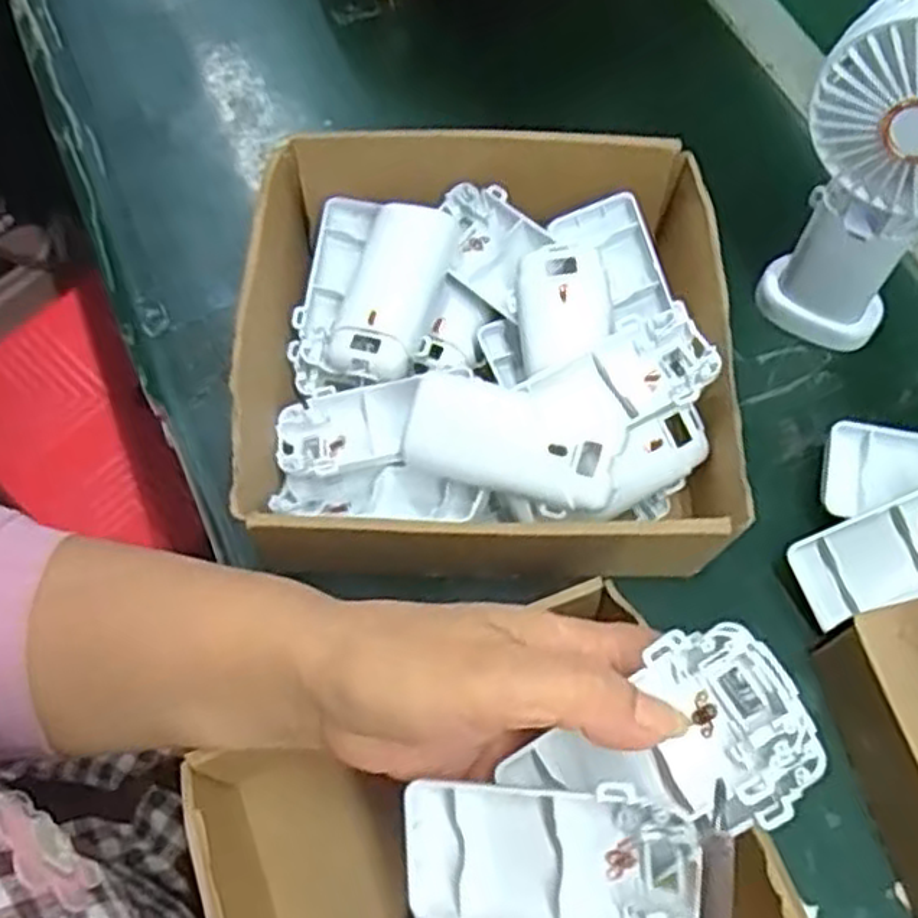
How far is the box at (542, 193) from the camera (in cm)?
43.6
